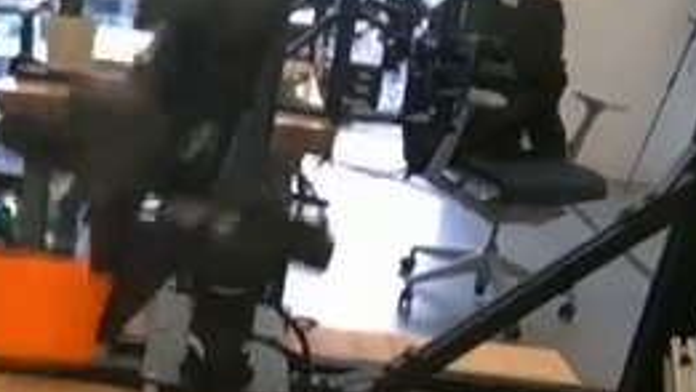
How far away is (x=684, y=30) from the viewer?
4.12 m

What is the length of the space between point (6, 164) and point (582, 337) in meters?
2.02

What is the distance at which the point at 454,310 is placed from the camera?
3.35 m

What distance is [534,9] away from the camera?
10.499 feet

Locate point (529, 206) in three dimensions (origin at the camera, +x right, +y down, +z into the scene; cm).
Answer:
(62.9, 4.9, 328.7)

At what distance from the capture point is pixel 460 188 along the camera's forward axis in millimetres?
3306

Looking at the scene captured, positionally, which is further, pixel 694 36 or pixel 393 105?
pixel 694 36

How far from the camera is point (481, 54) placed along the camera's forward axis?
3025mm

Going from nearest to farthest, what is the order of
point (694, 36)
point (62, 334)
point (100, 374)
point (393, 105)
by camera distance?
point (62, 334) < point (100, 374) < point (393, 105) < point (694, 36)

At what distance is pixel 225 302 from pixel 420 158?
2621 mm

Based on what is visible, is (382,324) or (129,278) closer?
(129,278)

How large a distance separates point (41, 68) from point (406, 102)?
1317mm

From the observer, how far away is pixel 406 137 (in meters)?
3.31

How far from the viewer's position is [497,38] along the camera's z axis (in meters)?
3.06

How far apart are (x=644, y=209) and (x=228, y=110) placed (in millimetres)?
414

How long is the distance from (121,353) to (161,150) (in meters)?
0.42

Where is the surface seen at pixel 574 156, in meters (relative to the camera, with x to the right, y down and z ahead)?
(0.842, -0.139, 3.567)

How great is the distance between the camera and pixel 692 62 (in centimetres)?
415.9

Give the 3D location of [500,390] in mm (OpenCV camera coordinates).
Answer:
(134, 177, 803)

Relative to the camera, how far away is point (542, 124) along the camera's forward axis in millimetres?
3359

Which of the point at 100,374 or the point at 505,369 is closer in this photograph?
the point at 100,374

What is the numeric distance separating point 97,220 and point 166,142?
0.182 ft

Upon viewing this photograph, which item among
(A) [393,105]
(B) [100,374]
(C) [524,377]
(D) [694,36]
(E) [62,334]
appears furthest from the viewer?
(D) [694,36]
